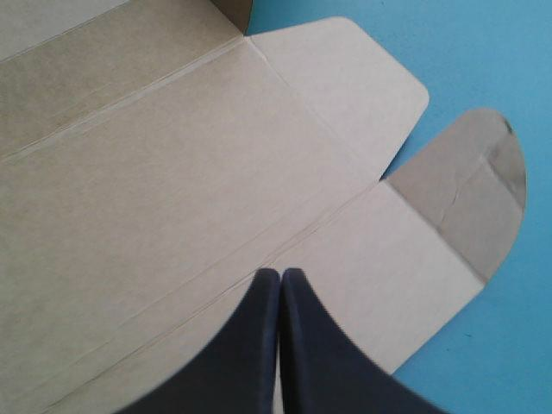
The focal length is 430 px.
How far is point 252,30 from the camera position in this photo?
1.432ft

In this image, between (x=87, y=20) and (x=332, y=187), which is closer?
(x=332, y=187)

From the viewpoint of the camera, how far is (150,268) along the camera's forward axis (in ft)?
0.941

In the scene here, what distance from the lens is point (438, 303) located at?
292 millimetres

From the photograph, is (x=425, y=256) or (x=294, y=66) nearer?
(x=425, y=256)

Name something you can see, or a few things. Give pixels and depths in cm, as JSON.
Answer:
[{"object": "flat lid", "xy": [173, 172], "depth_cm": 33.0}]

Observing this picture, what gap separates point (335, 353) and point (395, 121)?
33.5 centimetres

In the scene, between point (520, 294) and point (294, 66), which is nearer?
point (520, 294)

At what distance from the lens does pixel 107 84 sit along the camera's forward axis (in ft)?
1.231

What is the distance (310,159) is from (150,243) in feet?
0.464

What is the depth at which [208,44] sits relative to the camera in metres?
0.416

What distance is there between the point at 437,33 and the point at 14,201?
43.4 centimetres

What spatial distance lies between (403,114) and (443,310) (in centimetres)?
18.1

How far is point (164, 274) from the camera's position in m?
0.285

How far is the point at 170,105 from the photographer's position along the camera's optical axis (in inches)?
14.51

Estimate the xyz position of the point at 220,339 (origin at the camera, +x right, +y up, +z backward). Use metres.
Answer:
(-0.010, -0.029, -0.082)

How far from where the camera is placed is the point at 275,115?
14.69 inches

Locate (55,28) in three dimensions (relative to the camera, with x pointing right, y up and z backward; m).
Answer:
(-0.208, 0.150, -0.409)
